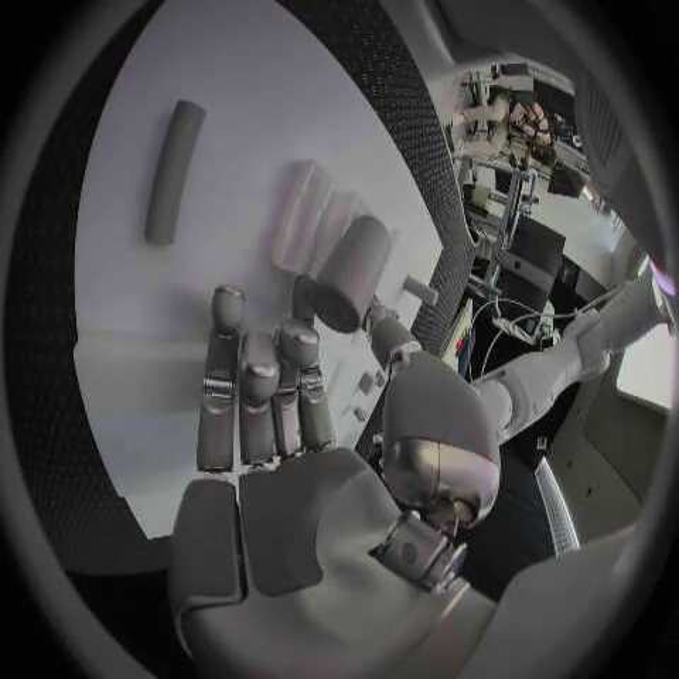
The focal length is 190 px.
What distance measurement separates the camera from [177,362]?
92mm

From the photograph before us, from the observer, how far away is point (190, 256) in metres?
0.08

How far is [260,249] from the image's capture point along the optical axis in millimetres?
103

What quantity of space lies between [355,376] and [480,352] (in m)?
2.06

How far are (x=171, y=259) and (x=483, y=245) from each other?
2.10m

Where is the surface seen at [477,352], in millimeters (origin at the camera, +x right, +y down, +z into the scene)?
(1496, 120, 1662)

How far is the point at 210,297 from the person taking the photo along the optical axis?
9.5cm

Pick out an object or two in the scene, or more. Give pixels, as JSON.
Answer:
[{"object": "bar", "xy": [173, 170]}, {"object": "grey cylinder", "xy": [350, 273]}]

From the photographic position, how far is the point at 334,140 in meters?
0.10

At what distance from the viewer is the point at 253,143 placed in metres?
0.07

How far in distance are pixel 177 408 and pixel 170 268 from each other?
7.6 cm

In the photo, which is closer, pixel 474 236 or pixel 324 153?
pixel 324 153

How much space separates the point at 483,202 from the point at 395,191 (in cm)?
126.1

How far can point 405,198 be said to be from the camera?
16.6 cm

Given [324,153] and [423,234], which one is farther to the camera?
[423,234]

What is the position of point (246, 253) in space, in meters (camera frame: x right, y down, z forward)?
(-0.050, -0.039, 0.099)

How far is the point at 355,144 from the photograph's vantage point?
0.360 ft

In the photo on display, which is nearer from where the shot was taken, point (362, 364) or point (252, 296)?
point (252, 296)
